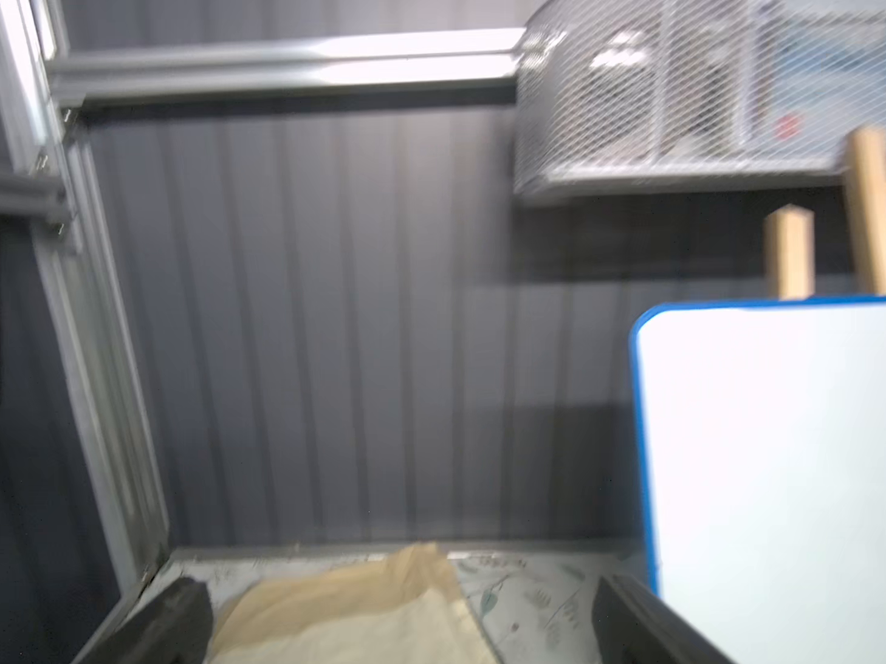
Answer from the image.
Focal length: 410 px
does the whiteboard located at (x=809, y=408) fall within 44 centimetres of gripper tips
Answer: Yes.
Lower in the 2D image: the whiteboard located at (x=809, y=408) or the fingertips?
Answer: The fingertips.
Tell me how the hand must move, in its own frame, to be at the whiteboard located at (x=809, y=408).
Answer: 23.6 centimetres to the right / 3.8 centimetres down / 13.5 centimetres forward.
